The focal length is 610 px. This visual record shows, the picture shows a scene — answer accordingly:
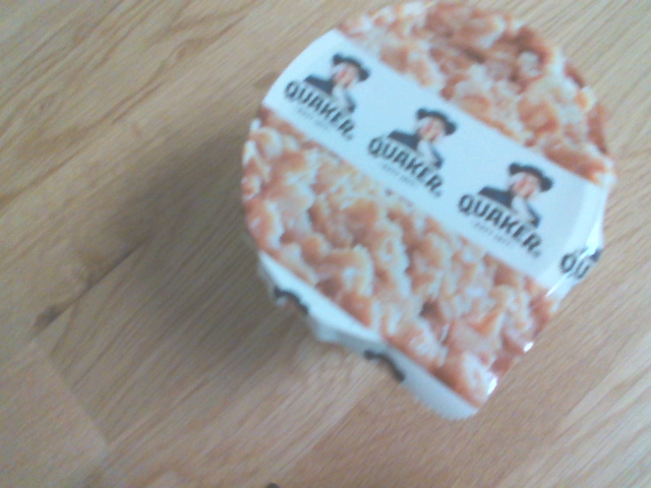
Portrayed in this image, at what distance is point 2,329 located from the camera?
242 mm

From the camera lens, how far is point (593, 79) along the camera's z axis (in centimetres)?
23.5

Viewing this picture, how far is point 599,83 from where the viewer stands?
235mm

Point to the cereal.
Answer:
[426,203]
